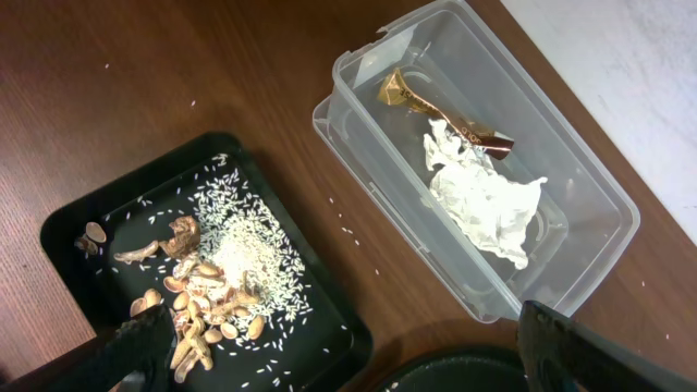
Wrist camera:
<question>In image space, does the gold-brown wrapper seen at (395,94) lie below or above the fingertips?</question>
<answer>Above.</answer>
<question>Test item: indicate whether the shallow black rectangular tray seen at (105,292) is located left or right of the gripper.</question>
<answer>Left.</answer>
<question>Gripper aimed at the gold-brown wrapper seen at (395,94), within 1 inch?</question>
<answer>No.</answer>
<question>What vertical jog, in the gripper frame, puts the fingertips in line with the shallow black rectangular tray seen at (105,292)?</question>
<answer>5.9 inches down.</answer>
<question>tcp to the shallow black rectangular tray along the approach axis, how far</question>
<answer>Around 7.2 inches.</answer>
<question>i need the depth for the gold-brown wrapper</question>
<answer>Around 16.7 inches.</answer>
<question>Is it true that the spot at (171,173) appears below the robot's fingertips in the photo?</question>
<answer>No.</answer>
